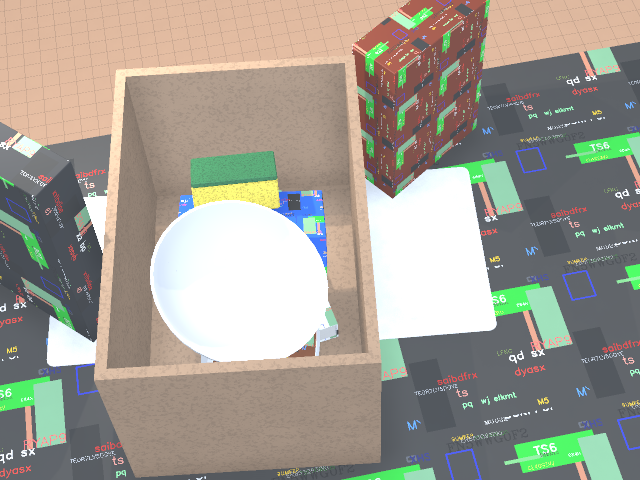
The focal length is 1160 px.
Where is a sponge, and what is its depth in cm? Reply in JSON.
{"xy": [236, 179], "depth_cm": 120.2}
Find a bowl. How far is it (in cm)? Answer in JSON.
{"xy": [238, 282], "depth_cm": 116.6}
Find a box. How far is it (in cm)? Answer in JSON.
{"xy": [418, 86], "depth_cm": 129.2}
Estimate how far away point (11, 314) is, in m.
1.348
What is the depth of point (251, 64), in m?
1.257
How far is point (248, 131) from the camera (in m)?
1.339
